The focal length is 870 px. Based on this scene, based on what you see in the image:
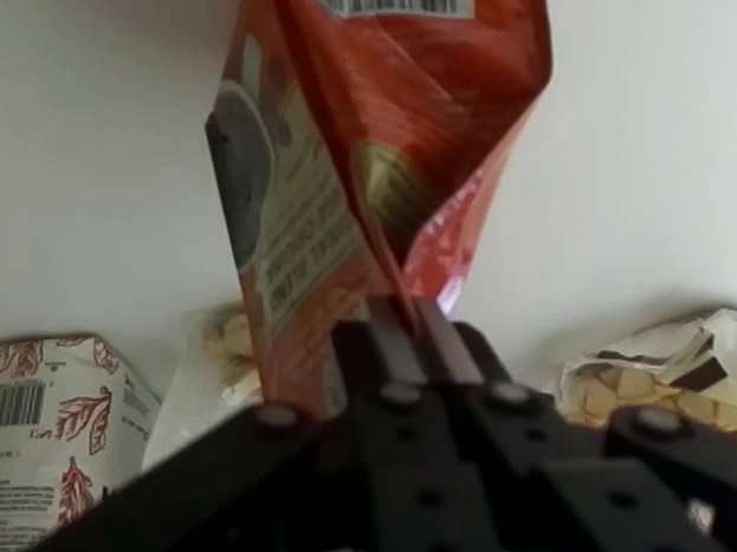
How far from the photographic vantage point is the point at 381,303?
6.48 inches

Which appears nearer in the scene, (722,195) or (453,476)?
(453,476)

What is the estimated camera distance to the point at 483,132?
0.18 metres

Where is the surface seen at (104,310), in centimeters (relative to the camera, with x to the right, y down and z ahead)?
(-12.4, 1.6, 39.5)

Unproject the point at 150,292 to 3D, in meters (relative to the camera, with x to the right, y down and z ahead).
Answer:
(-0.099, 0.008, 0.386)

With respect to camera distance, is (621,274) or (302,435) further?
(621,274)

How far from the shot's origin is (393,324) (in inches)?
6.25

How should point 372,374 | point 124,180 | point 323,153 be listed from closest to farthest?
1. point 372,374
2. point 323,153
3. point 124,180

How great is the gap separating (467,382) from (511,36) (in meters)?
0.08

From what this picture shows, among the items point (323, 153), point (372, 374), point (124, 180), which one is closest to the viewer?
point (372, 374)

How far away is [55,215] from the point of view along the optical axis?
33.4 centimetres

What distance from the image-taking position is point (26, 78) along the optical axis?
0.905 feet

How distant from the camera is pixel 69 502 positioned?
38.0 cm

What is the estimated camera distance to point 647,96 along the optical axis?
308 mm

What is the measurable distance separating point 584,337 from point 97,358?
0.24 metres

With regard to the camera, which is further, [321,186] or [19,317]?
[19,317]

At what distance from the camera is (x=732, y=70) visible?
0.30 m

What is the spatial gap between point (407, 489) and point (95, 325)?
332 millimetres

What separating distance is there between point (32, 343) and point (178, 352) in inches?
2.84

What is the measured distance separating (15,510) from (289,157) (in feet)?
0.89

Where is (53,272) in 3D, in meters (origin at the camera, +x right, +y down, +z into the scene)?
(-0.138, -0.001, 0.366)

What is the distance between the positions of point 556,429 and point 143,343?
1.072 ft

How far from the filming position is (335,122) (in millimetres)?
172
